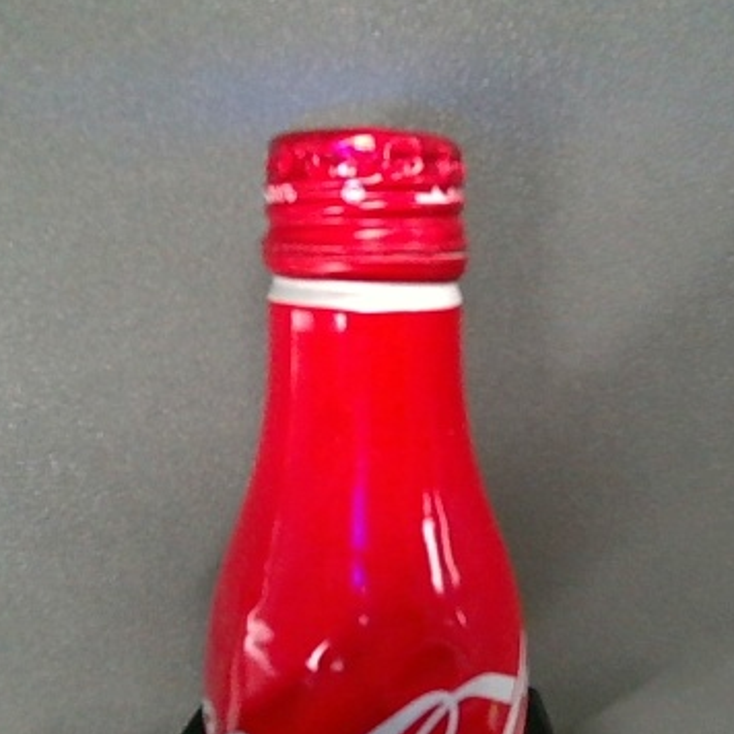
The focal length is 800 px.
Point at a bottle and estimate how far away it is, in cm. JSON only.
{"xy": [365, 702], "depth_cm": 9.4}
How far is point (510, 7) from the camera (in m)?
0.125
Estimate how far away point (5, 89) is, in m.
0.124
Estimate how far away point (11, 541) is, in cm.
14.2
